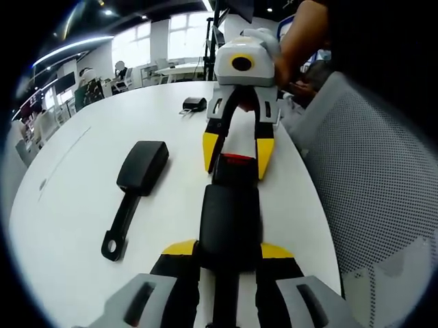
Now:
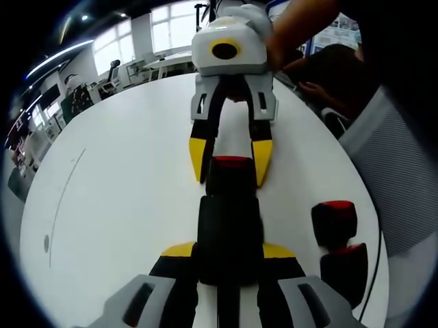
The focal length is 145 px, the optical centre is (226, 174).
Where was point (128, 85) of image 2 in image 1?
[139, 86]
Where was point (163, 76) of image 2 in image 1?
[172, 82]
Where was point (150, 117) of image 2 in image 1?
[141, 109]
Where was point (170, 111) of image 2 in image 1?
[155, 106]
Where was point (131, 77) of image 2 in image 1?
[144, 80]
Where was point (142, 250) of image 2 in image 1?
[102, 174]
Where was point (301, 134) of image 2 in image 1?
[244, 122]
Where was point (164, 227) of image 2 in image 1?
[119, 163]
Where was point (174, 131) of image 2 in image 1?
[150, 117]
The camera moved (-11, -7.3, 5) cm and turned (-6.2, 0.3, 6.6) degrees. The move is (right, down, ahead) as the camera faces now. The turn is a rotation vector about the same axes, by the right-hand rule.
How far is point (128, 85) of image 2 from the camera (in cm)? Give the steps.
Same point in image 1: (139, 86)
Lens distortion: too large to triangulate
Depth by eye ~ 301.3 cm
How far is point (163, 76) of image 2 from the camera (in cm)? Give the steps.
Same point in image 1: (172, 82)
Lens distortion: too large to triangulate
Depth by eye ~ 153.5 cm
